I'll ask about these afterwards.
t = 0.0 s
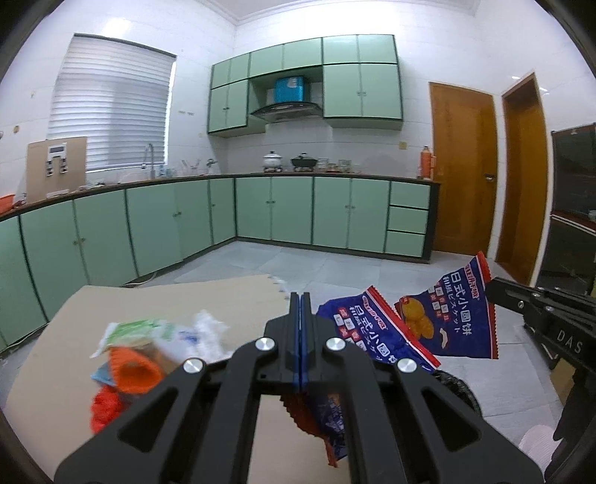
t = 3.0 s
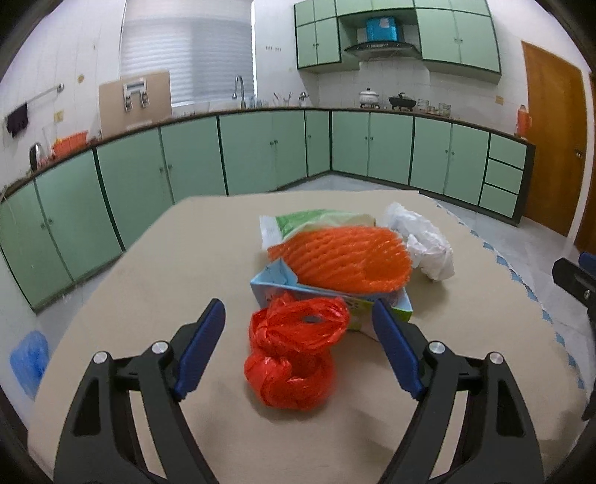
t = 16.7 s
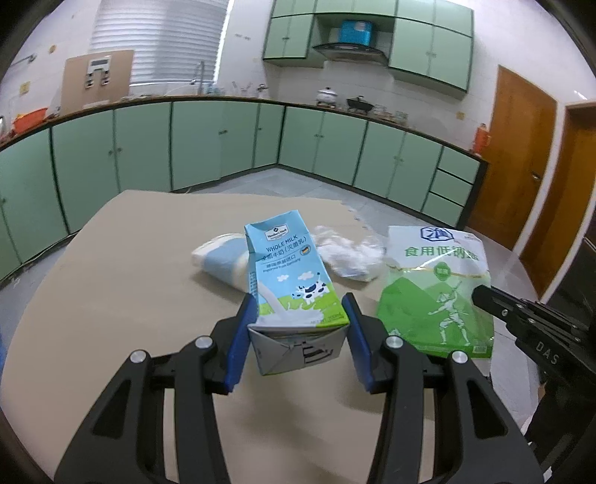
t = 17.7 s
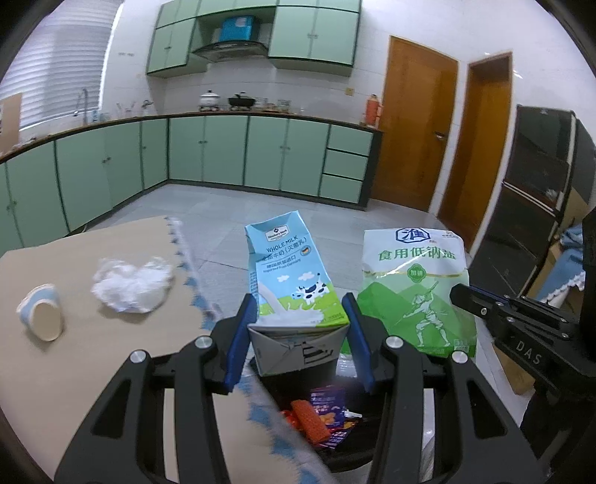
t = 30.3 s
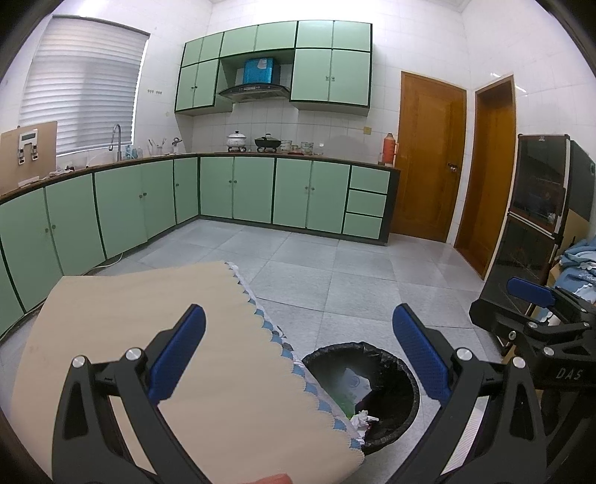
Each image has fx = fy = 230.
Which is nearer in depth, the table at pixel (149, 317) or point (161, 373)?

point (161, 373)

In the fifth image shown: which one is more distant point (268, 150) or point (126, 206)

point (268, 150)

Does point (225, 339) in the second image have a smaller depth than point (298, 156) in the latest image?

yes

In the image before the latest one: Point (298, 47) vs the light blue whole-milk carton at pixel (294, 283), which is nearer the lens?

light blue whole-milk carton at pixel (294, 283)

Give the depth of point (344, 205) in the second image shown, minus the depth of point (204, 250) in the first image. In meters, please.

-1.79

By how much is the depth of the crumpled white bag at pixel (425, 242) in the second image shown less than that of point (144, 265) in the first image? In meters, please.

1.32

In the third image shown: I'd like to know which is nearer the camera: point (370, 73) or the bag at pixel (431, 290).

bag at pixel (431, 290)

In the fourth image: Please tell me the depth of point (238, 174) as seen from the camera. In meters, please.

2.10

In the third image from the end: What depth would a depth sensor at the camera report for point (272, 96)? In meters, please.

2.62

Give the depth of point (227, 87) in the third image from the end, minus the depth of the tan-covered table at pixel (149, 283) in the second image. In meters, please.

1.75

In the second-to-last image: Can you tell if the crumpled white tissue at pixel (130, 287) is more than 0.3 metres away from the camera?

no

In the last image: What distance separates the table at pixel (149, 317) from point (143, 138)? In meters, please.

2.52

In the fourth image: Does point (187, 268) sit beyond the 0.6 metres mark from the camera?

no

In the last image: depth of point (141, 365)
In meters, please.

0.06

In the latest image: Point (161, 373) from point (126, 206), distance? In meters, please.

1.99

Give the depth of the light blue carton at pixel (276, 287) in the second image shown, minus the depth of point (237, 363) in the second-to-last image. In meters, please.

0.08

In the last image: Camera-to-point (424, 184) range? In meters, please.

2.41

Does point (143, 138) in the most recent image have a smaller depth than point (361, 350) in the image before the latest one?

no

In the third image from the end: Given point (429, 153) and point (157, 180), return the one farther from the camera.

point (429, 153)

